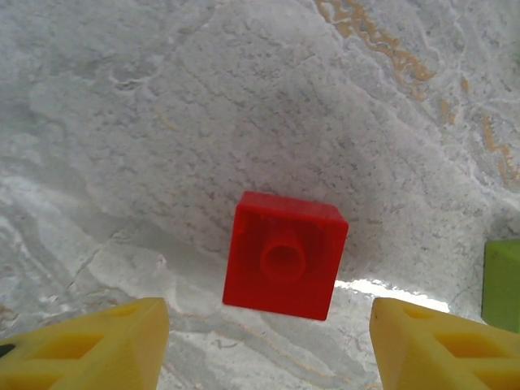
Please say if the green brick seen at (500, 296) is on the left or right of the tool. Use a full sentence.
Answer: With the gripper as reference, the green brick seen at (500, 296) sits to the right.
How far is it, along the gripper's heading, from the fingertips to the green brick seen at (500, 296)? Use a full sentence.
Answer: Along the gripper's pointing direction, the green brick seen at (500, 296) lies ahead of the fingertips by 1.4 cm.
